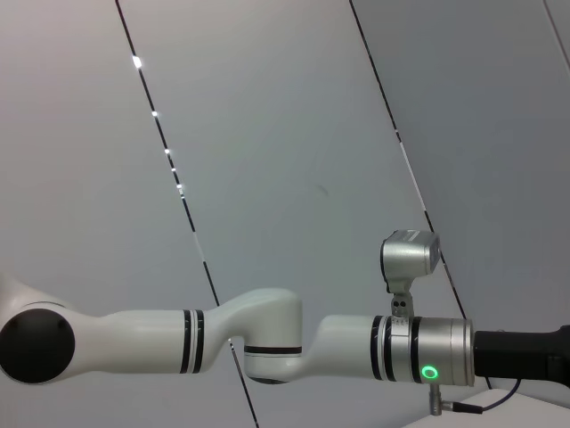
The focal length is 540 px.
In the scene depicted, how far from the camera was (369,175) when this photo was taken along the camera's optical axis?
0.975m

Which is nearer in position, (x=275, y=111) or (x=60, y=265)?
(x=60, y=265)

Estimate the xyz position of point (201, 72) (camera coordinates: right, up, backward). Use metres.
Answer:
(-0.154, 0.246, -0.934)

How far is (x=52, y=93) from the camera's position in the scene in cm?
87.3

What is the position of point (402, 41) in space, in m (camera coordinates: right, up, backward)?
(0.187, 0.293, -0.916)

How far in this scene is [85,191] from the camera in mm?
862

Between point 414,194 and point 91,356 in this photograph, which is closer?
point 91,356

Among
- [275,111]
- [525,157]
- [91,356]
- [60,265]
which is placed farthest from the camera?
[275,111]

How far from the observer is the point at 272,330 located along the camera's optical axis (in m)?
0.513

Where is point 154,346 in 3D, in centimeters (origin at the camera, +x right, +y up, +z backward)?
(-12.1, -11.7, -48.2)

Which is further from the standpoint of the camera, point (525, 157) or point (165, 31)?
point (165, 31)

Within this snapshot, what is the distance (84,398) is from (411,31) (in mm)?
770

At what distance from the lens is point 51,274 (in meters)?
0.834

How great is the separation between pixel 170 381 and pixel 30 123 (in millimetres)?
462

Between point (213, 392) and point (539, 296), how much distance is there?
1.681ft

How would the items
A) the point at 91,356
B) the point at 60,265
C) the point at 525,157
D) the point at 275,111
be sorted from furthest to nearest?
the point at 275,111, the point at 60,265, the point at 525,157, the point at 91,356

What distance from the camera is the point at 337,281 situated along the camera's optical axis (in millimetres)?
934

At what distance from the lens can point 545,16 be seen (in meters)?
0.622

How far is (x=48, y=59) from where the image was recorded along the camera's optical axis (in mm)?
879

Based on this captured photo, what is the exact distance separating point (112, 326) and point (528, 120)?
21.70 inches

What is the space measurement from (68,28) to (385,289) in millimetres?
690

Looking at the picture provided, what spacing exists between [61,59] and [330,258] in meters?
0.552

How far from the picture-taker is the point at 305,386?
2.947 ft
